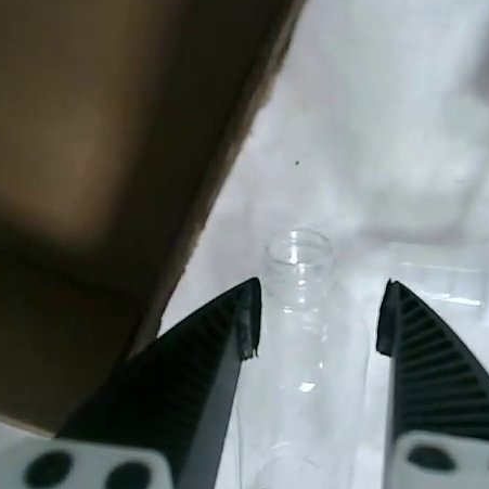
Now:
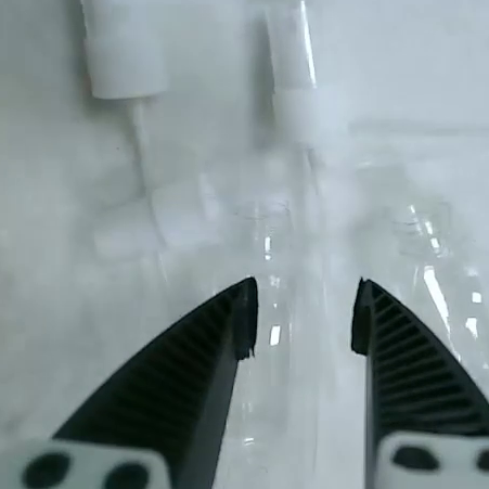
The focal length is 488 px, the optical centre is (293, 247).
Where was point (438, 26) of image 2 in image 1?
out of view
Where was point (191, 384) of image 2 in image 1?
on the gripper
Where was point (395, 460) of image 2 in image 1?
on the gripper
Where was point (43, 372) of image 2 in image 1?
[257, 364]
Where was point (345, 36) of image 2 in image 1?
out of view
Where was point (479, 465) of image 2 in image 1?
on the gripper
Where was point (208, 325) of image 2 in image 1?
on the gripper
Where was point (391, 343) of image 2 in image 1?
on the gripper
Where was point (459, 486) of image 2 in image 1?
on the gripper
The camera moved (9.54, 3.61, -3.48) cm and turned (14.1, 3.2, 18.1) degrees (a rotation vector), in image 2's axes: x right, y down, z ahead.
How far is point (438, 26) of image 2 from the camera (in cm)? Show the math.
Same point in image 1: out of view, so can't triangulate
Estimated depth ≈ 17.5 cm
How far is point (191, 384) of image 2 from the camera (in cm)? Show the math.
Same point in image 1: it moves with the camera, so can't triangulate
Estimated depth ≈ 9.9 cm
